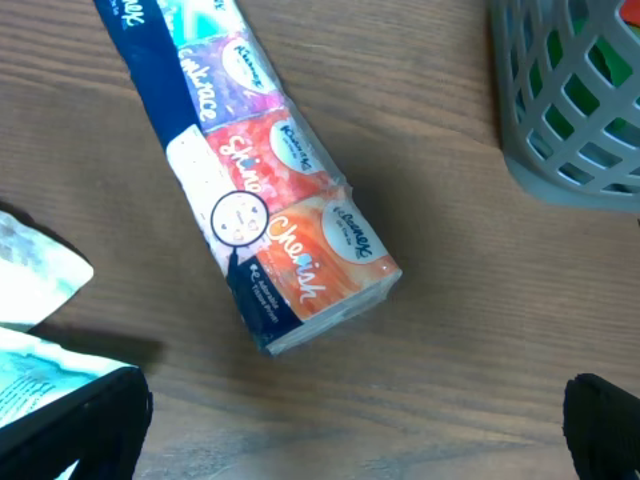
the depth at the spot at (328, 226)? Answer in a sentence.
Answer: The spot at (328, 226) sits about 204 millimeters away.
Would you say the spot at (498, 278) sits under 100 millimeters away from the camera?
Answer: no
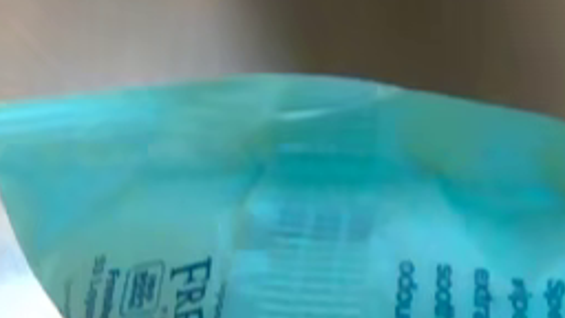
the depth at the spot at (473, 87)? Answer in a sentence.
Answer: The spot at (473, 87) sits about 252 millimeters away.
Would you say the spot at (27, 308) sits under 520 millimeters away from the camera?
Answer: yes
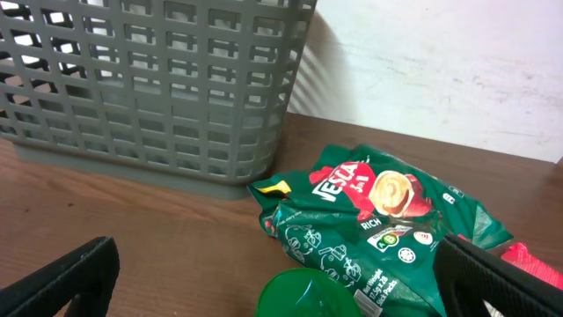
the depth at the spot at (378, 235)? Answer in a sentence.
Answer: The spot at (378, 235) sits about 247 millimeters away.
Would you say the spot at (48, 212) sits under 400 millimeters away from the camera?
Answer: yes
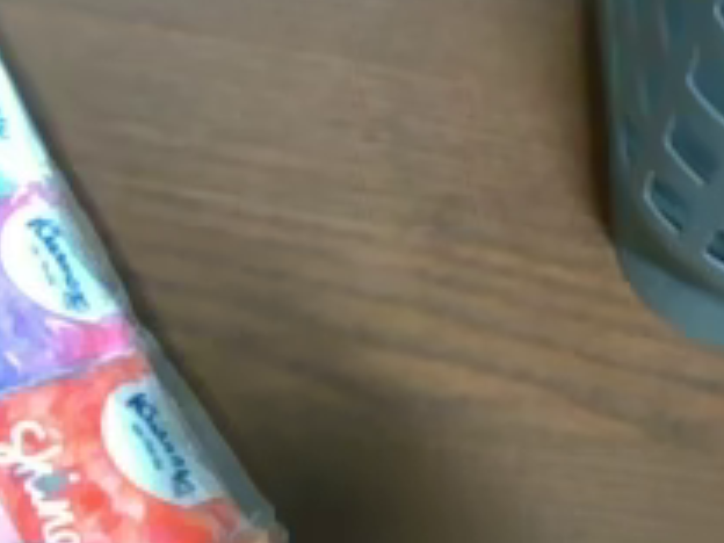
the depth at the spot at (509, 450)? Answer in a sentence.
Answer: The spot at (509, 450) sits about 327 millimeters away.
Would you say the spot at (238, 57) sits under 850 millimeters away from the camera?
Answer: yes
